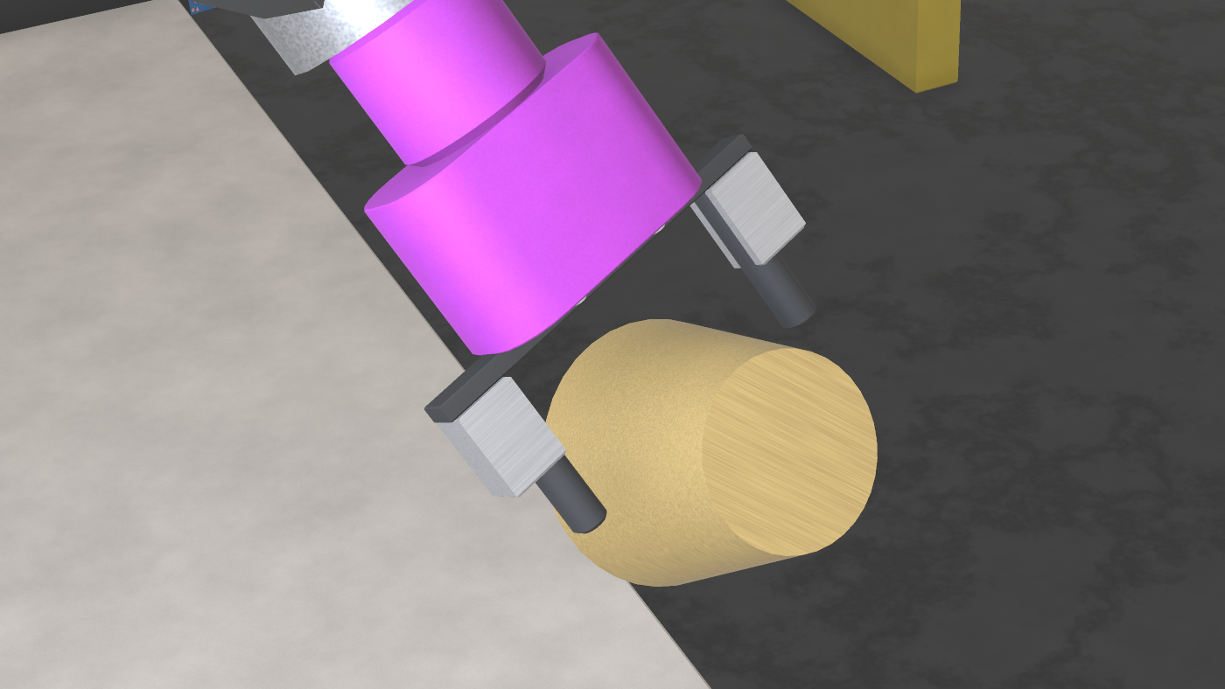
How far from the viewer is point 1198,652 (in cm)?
219.1

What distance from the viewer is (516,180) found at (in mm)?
607

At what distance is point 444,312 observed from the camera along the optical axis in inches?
24.84

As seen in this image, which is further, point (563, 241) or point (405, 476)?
point (405, 476)

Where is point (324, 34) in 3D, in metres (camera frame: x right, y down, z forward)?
(-0.079, -0.085, 0.590)

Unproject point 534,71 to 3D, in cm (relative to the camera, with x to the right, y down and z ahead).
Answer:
(-2.2, -7.8, 61.4)

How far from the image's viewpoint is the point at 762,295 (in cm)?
67.4

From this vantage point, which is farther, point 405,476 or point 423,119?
point 405,476

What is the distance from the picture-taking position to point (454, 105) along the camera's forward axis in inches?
23.72

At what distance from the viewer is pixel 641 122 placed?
628 mm

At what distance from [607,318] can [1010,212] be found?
0.60m

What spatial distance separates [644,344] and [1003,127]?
259.2cm

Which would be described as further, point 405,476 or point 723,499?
point 405,476

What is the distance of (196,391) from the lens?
131.7cm

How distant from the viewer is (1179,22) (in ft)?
11.31

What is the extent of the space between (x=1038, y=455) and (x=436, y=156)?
1.96 m

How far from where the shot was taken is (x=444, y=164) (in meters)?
0.60

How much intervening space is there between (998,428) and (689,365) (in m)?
1.95

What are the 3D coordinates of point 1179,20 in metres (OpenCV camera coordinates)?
(0.910, -0.520, 3.453)

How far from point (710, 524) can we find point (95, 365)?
0.81m
